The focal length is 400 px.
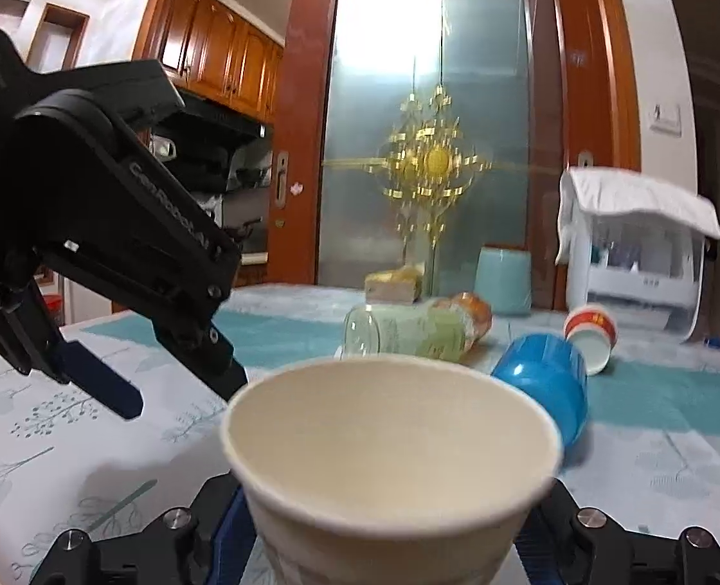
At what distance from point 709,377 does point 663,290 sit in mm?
300

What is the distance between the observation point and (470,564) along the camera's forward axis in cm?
6.7

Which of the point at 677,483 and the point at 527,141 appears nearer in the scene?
the point at 677,483

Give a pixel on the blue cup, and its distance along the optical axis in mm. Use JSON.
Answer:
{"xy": [544, 379], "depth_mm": 248}

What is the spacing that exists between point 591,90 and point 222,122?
2379 mm

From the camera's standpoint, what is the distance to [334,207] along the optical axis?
48.22 inches

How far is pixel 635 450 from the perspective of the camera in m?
0.247

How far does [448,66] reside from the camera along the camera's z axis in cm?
110.5

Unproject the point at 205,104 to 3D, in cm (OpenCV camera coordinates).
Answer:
(-104.8, -129.8, 232.1)

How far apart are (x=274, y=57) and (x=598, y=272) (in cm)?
293.6

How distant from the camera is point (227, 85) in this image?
2402 mm

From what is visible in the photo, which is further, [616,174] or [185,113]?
[185,113]

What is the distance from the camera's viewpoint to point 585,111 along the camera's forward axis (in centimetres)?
91.9

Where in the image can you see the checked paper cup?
(385, 517)

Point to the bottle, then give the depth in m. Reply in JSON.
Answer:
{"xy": [405, 331], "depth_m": 0.420}

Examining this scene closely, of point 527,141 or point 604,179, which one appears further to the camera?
point 527,141

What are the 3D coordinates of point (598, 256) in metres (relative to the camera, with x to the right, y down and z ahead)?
(0.524, -0.094, 0.759)

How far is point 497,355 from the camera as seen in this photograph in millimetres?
526

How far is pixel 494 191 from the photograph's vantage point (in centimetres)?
105.3

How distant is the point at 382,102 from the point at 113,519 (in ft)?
4.201
